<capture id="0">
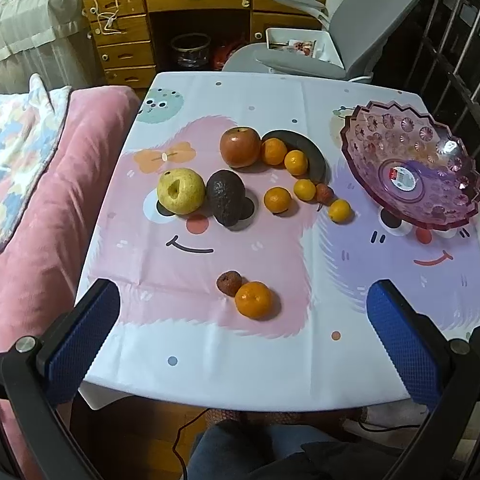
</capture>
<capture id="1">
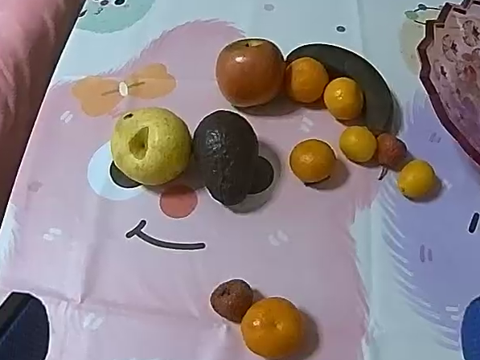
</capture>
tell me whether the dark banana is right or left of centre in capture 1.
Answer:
right
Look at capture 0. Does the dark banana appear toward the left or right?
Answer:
right
